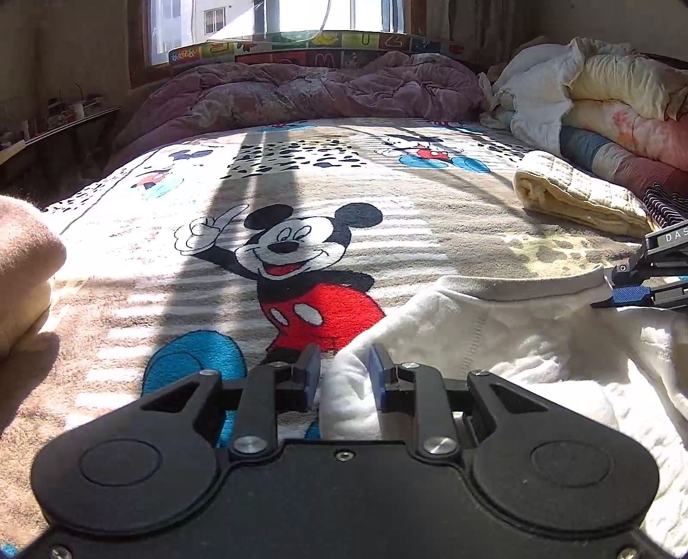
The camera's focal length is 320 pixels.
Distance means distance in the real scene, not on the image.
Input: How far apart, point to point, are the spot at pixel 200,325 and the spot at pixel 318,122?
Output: 95.6 cm
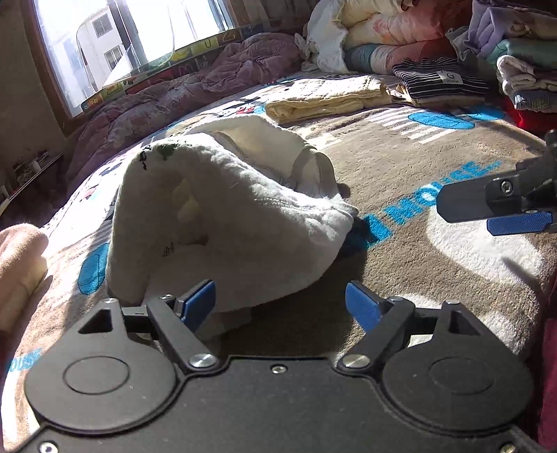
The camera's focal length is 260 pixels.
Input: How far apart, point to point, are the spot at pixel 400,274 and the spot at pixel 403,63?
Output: 56.3 cm
